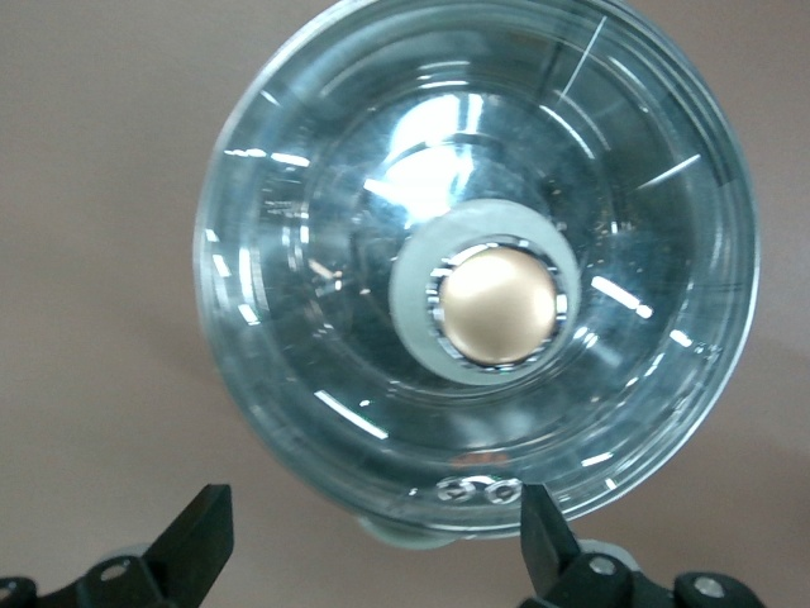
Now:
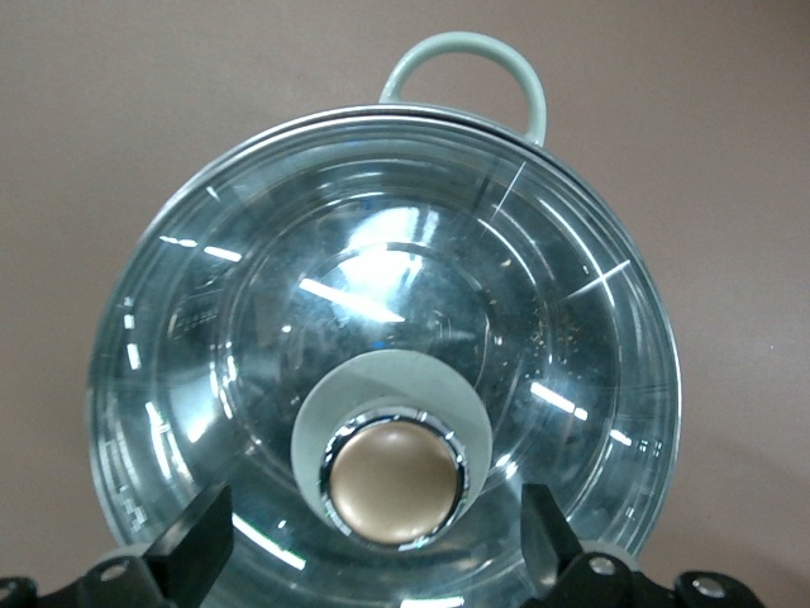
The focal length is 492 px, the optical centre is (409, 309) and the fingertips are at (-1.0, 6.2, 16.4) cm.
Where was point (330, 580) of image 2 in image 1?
[414, 444]
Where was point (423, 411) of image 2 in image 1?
[520, 240]
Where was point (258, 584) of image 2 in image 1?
[349, 448]
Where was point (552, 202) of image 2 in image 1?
[634, 66]
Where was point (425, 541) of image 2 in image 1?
[532, 360]
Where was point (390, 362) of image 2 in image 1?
[480, 208]
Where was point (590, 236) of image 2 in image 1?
[677, 108]
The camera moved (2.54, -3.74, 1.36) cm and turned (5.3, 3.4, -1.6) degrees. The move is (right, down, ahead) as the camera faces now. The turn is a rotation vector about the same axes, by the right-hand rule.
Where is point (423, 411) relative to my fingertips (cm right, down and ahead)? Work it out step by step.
Same point in image 1: (520, 240)
Lens distortion: small
With the camera's turn undone = (520, 240) rotated by (-5.3, -3.4, 1.6) degrees = (490, 289)
Parallax in y = 289 - 411 = -122 px
Pixels from centre = 289 - 309 = -20 px
Depth = (focal length * move down - pixels from centre * move ahead) / parallax = (492 * (-3.74) - (-20) * 1.36) / (-122) = (-1840.08 - (-27.2)) / (-122) = -1812.88 / (-122) = 14.9 cm
Right of the camera = (x - centre x) * depth / focal length = (423 - 409) * 14.9 / 492 = 0.4 cm
Down from the camera = (y - centre y) * depth / focal length = (411 - 309) * 14.9 / 492 = 3.1 cm
Offset = (right, down, depth) - fingertips = (0.4, 3.1, 14.9) - (-1.0, 6.2, 16.4) = (1.4, -3.1, -1.5) cm
Between the fingers? no
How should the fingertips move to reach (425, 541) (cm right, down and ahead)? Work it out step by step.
Same point in image 1: (532, 360)
Lens distortion: small
With the camera's turn undone = (532, 360) rotated by (-5.3, -3.4, 1.6) degrees = (501, 409)
Parallax in y = 409 - 541 = -132 px
Pixels from centre = 409 - 309 = 100 px
Depth = (focal length * move down - pixels from centre * move ahead) / parallax = (492 * (-3.74) - 100 * 1.36) / (-132) = (-1840.08 - 136) / (-132) = -1976.08 / (-132) = 15.0 cm
Right of the camera = (x - centre x) * depth / focal length = (425 - 409) * 15.0 / 492 = 0.5 cm
Down from the camera = (y - centre y) * depth / focal length = (541 - 309) * 15.0 / 492 = 7.1 cm
Offset = (right, down, depth) - fingertips = (0.5, 7.1, 15.0) - (-1.0, 6.2, 16.4) = (1.5, 0.9, -1.4) cm
Between the fingers? yes
